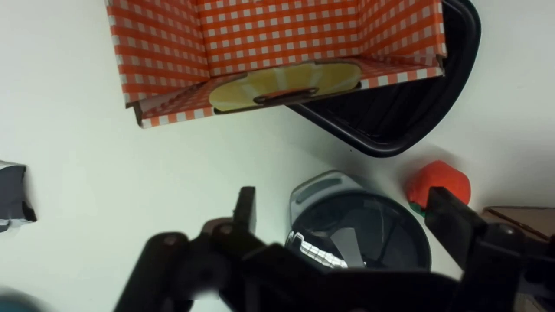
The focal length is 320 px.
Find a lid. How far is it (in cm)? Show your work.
Position in the image: (355, 231)
Edges: (291, 230), (423, 230)
Size in pixels = 423 - 291 = 132 px
Physical size ≈ 10.0 cm
Distance from the camera = focal length · physical size / size in pixels = 320 · 10.0 / 132 = 24.2 cm
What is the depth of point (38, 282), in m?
0.347
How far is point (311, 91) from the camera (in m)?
0.164
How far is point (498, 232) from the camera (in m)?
0.113
